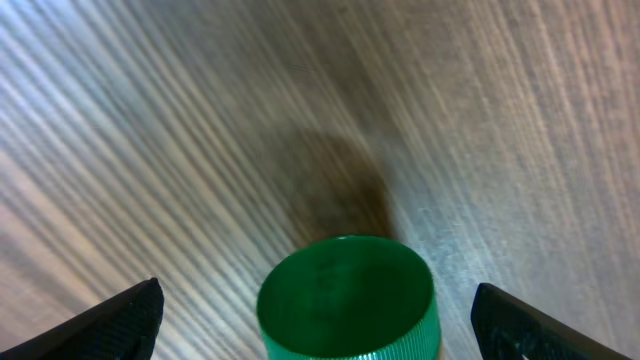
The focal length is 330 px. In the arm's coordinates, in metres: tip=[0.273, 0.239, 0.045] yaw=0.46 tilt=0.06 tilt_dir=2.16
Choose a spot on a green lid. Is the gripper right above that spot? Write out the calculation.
Green lid: at (347, 295)
Spot straight below the gripper: (318, 211)
Gap right in the image ≈ 0.010 m
Gap up in the image ≈ -0.013 m
Image right, in the arm's axes = (cos(yaw), sin(yaw)) = (cos(0.46), sin(0.46)) = (0.896, 0.444)
Image up, in the arm's axes = (-sin(yaw), cos(yaw)) = (-0.444, 0.896)
Move = gap right × image right + gap up × image up = 0.010 × (0.896, 0.444) + (-0.013) × (-0.444, 0.896) = (0.015, -0.007) m
Goal = tip + move = (0.273, 0.239) + (0.015, -0.007) = (0.288, 0.232) m
Distance to move = √(0.015² + (-0.007)²) = 0.017 m
Lined up (within 0.02 m)? 0.017 < 0.02, so yes
